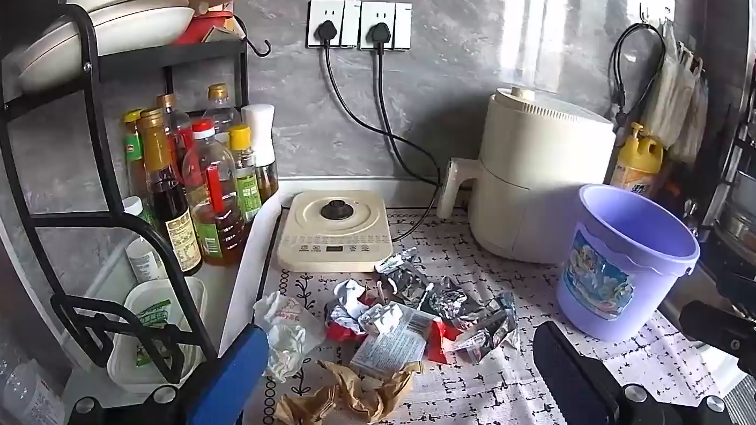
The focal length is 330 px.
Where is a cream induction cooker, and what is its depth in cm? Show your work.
Position in the image: (332, 232)
Edges: (282, 231), (388, 231)
Span in the image = 388 - 282 = 106 px
Physical span ~ 17.2 cm
Distance from the camera = focal length * physical span / span in the image = 330 * 17.2 / 106 = 53.5 cm
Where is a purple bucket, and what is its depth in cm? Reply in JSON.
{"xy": [629, 251], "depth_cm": 29.4}
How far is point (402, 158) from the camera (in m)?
0.64
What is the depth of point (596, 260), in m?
0.35
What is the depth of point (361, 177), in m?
0.64
